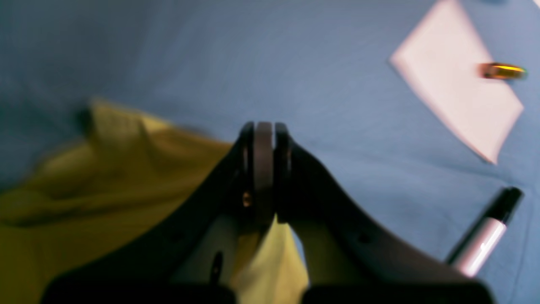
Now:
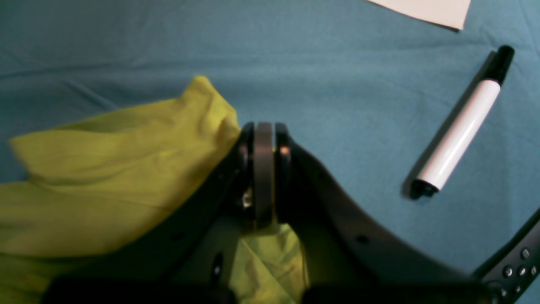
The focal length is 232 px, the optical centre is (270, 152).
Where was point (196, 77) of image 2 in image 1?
hidden
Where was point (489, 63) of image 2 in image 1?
[496, 200]
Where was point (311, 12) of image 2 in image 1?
[381, 99]
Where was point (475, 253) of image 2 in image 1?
out of view
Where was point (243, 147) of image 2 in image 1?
on the gripper
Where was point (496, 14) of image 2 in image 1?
[516, 154]
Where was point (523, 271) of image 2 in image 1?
out of view
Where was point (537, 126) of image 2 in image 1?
[508, 258]
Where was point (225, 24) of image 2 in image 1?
[287, 79]
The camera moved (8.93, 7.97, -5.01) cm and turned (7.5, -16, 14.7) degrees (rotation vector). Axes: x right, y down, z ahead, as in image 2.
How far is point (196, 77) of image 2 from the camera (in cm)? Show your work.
Same point in image 1: hidden, so can't triangulate
Estimated depth ≈ 20.1 cm
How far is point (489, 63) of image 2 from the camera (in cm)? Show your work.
Same point in image 1: (496, 200)
Lens distortion: small
With the camera's turn undone = (496, 200) rotated by (-7.5, 16, -14.7) degrees = (699, 162)
Parallax in x = 699 − 489 = 210 px
Pixels from centre = 699 − 270 = 429 px
Depth = (focal length × move right − pixels from centre × move ahead) / parallax = (232 × 8.93 − 429 × (-5.01)) / 210 = (2071.76 − (-2149.29)) / 210 = 4221.05 / 210 = 20.1 cm
